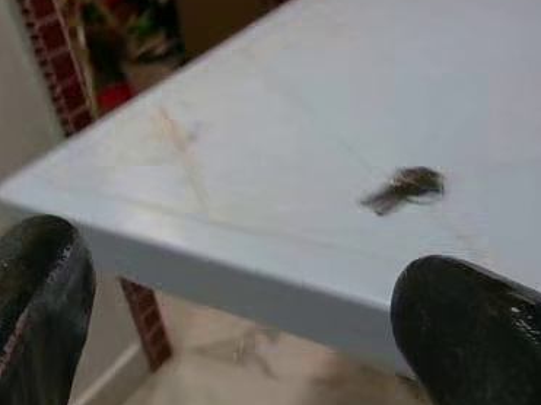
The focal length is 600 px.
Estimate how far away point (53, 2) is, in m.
0.92
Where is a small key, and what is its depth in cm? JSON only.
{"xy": [410, 184], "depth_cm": 35.8}
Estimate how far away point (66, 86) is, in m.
0.97
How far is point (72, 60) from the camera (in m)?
0.97
